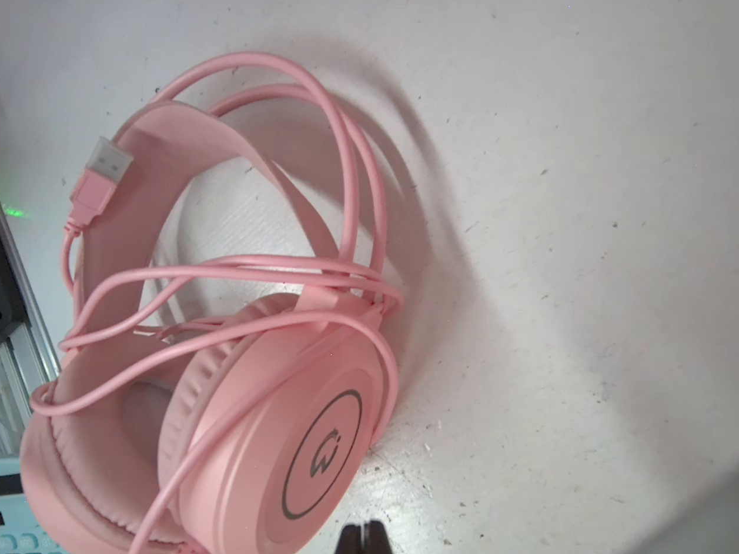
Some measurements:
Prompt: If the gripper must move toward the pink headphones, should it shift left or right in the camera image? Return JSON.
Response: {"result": "left"}

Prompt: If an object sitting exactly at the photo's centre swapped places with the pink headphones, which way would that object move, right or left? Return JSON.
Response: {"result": "left"}

